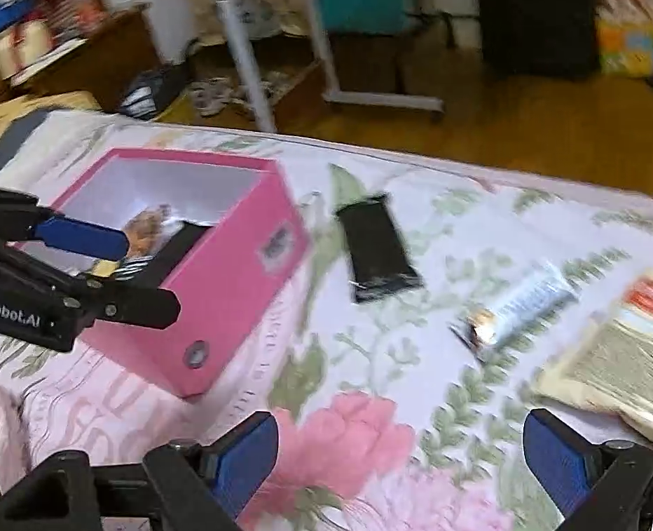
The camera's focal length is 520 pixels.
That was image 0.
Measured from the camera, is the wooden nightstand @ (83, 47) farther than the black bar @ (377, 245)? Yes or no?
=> yes
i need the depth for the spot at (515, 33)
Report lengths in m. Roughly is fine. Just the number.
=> 1.42
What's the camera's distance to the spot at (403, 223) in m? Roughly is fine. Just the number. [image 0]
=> 0.53
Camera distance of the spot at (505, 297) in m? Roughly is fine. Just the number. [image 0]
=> 0.40
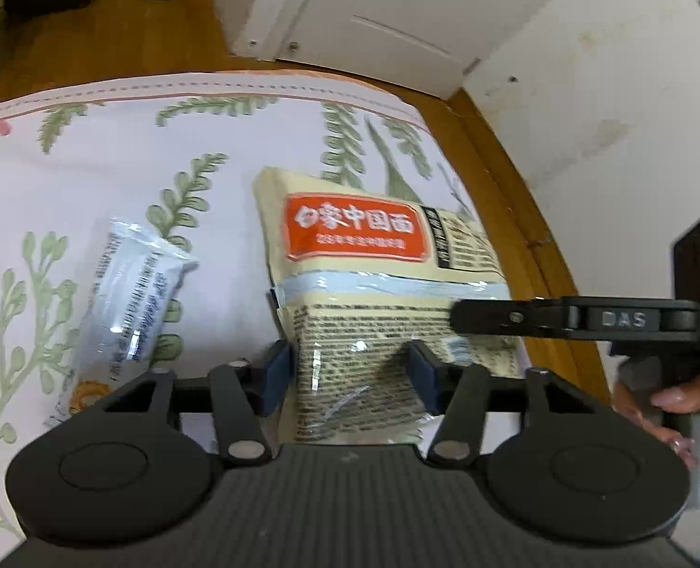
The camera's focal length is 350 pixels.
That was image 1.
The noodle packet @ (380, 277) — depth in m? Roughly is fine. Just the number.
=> 0.17
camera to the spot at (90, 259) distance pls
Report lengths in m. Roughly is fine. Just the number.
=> 0.14
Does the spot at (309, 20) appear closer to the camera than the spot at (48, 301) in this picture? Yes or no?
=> no
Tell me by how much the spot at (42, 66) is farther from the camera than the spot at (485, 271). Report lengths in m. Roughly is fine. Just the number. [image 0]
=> 0.80
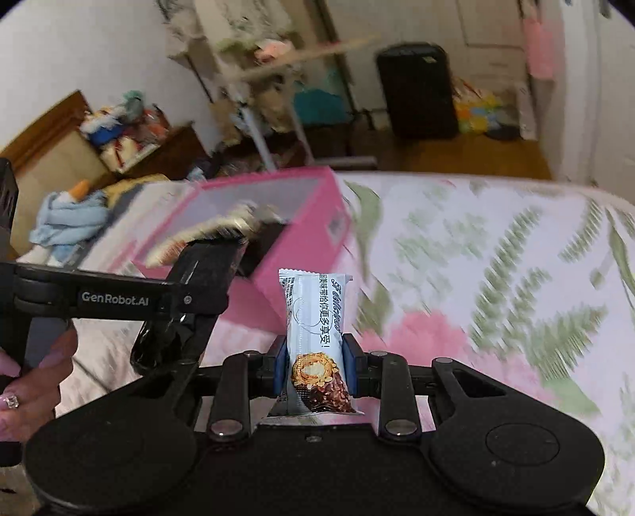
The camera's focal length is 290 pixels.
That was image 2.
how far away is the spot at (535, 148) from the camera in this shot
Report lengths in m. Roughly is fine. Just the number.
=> 1.13
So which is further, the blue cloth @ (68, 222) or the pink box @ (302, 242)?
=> blue cloth
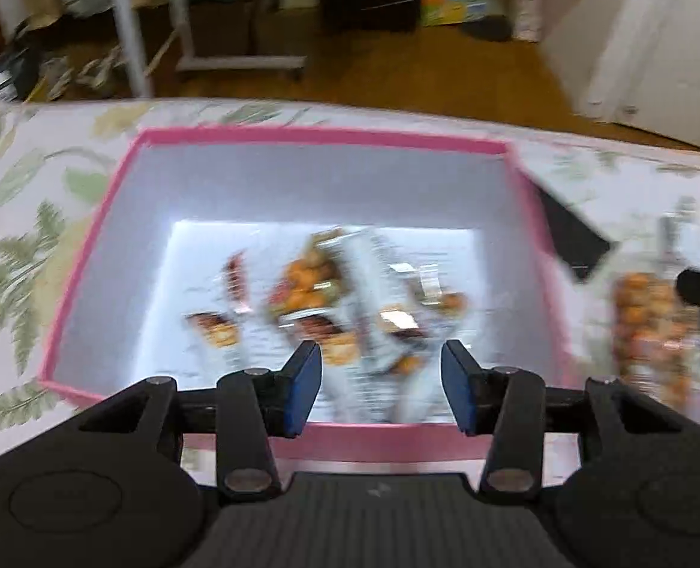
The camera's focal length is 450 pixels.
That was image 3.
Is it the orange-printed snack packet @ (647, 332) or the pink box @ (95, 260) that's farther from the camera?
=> orange-printed snack packet
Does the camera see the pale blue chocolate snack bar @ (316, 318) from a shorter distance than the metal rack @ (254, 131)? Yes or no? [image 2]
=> yes
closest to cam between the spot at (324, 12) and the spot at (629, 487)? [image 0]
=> spot at (629, 487)
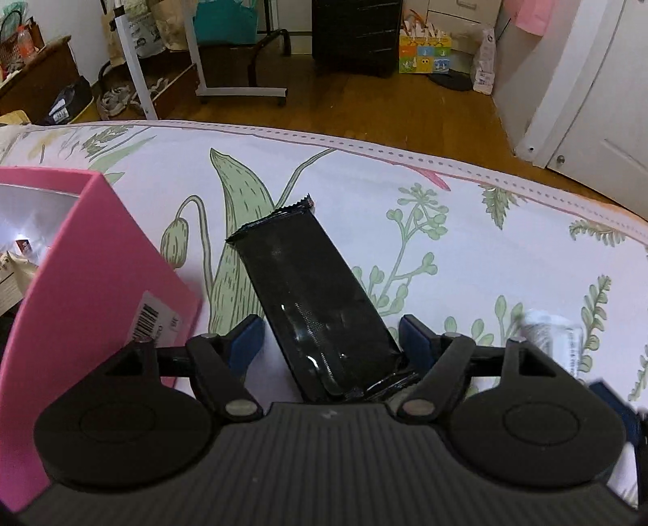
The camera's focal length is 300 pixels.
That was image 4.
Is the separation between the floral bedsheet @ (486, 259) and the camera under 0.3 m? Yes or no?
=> yes
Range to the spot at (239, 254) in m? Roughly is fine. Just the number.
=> 0.18
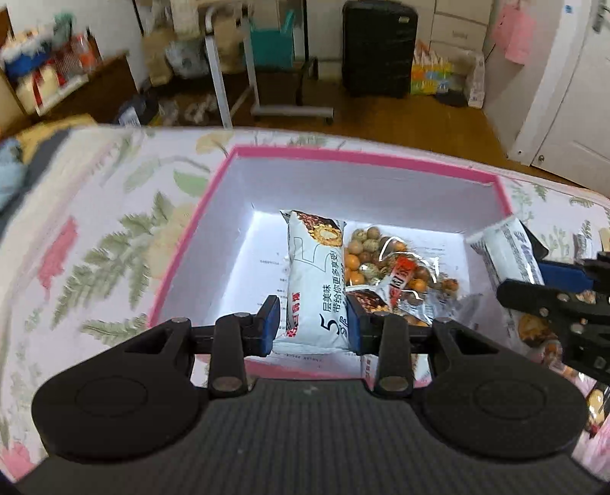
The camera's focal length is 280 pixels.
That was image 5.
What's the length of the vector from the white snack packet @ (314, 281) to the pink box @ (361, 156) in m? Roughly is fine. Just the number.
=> 0.17
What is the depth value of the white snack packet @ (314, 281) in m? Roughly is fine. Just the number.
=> 0.15
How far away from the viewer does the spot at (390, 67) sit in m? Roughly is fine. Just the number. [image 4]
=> 1.14
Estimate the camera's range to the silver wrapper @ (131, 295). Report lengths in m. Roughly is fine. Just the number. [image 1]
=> 0.12
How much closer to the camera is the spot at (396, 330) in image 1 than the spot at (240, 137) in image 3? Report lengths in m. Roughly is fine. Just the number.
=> 0.16
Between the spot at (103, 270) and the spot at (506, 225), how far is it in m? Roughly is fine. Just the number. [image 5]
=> 0.46
